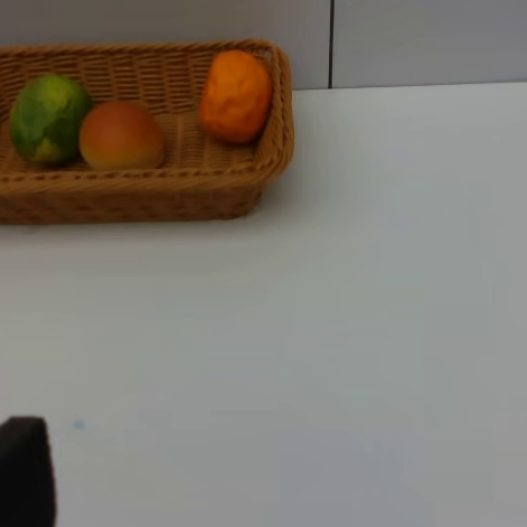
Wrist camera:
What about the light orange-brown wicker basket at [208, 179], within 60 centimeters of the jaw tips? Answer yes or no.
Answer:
Yes.
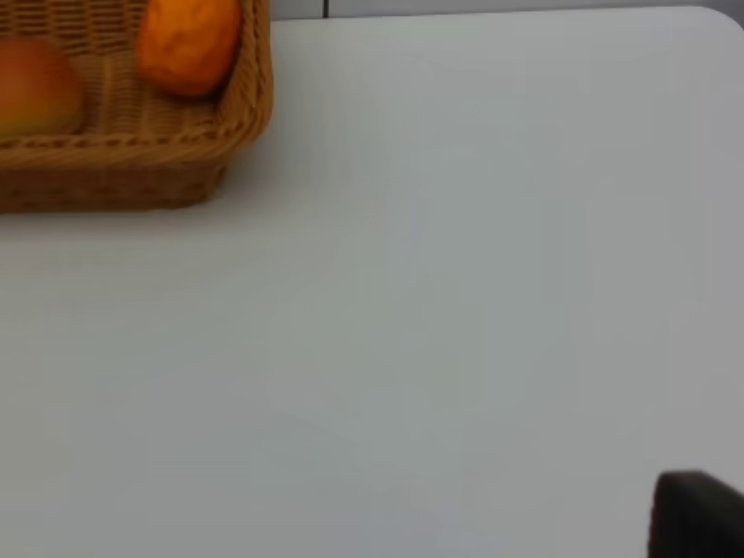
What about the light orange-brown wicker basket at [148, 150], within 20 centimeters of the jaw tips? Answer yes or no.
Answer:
No.
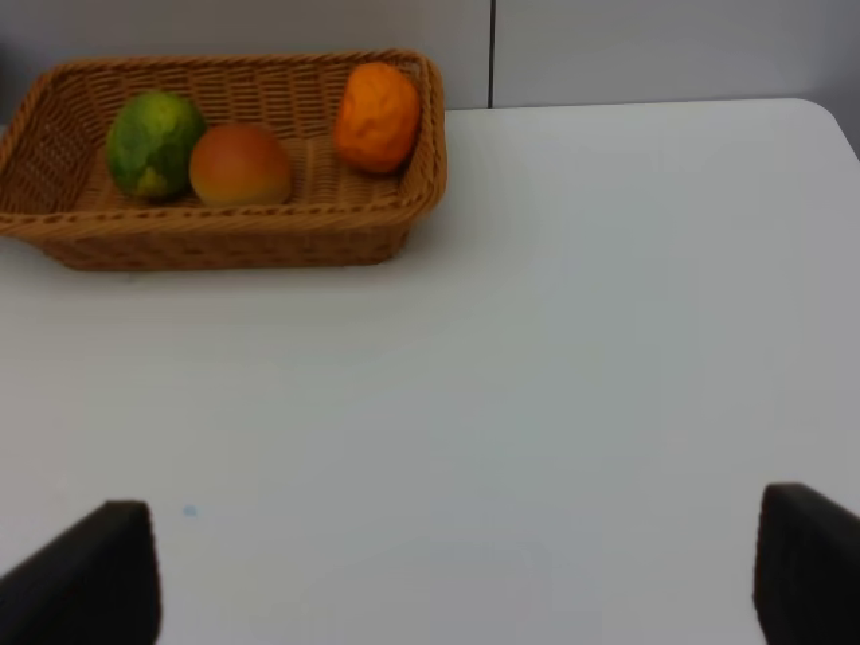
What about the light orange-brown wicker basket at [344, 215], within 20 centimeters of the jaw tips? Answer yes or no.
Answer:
No.
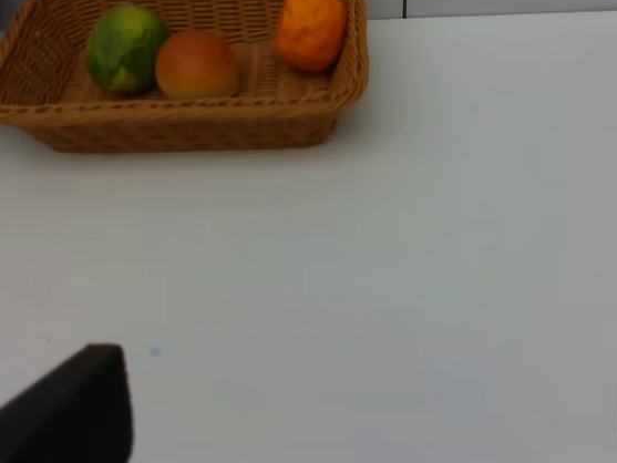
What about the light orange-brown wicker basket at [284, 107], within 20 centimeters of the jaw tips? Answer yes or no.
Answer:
No.
